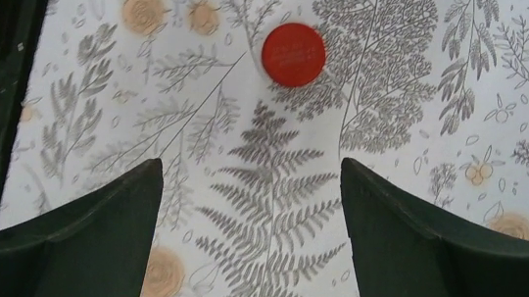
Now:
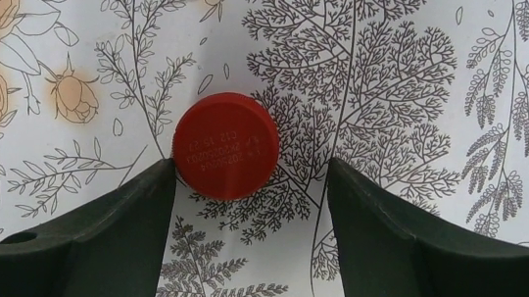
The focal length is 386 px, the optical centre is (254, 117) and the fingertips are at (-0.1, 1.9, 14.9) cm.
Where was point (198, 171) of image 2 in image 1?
[278, 65]
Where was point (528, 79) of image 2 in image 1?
[480, 32]
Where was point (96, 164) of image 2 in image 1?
[211, 61]
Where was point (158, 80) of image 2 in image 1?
[257, 12]
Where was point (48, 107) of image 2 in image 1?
[186, 23]
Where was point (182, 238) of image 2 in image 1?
[260, 114]
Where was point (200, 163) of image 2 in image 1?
[280, 60]
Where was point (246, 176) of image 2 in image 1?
[305, 73]
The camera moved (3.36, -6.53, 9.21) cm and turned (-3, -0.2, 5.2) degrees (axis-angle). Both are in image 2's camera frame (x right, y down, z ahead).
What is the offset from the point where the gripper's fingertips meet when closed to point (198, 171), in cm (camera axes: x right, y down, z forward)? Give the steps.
Same point in image 1: (278, 65)
Lens distortion: small
With the camera's turn undone = (278, 65) rotated by (3, 0.2, -5.2) degrees = (274, 42)
Disparity in y = 42 - 171 = -129 px
Pixels from centre = 42 - 117 = -75 px
Depth = (focal length * move down - pixels from centre * move ahead) / disparity = (386 * (-6.53) - (-75) * 9.21) / (-129) = (-2520.58 - (-690.75)) / (-129) = -1829.83 / (-129) = 14.2 cm
Right of the camera = (x - centre x) * depth / focal length = (198 - 254) * 14.2 / 386 = -2.1 cm
Down from the camera = (y - centre y) * depth / focal length = (171 - 117) * 14.2 / 386 = 2.0 cm
From the fingertips = (right, down, depth) - fingertips = (-2.1, 2.0, 14.2) - (-0.1, 1.9, 14.9) = (-2.0, 0.1, -0.7) cm
Between the fingers? yes
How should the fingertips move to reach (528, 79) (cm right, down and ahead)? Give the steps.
Same point in image 1: (480, 32)
Lens distortion: small
With the camera's turn undone = (480, 32) rotated by (3, 0.2, -5.2) degrees = (475, -10)
Disparity in y = -10 - 79 = -89 px
Pixels from centre = -10 - 117 = -127 px
Depth = (focal length * move down - pixels from centre * move ahead) / disparity = (386 * (-6.53) - (-127) * 9.21) / (-89) = (-2520.58 - (-1169.67)) / (-89) = -1350.91 / (-89) = 15.2 cm
Right of the camera: about 11.0 cm
Down from the camera: about -1.5 cm
From the fingertips = (right, down, depth) - fingertips = (11.0, -1.5, 15.2) - (-0.1, 1.9, 14.9) = (11.1, -3.4, 0.3) cm
Between the fingers? no
